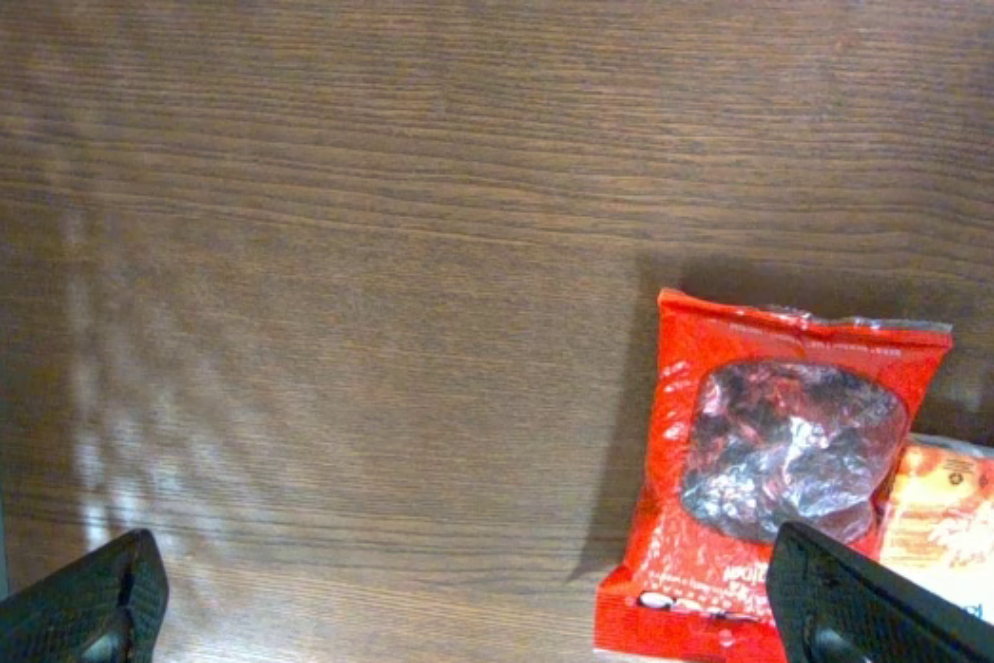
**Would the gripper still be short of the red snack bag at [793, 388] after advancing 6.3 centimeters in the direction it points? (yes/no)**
Yes

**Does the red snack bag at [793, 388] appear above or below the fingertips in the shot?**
Above

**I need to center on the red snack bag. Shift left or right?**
Right

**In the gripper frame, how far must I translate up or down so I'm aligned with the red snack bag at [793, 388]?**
Down by 5.1 centimeters

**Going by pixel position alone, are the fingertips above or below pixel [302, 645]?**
Above

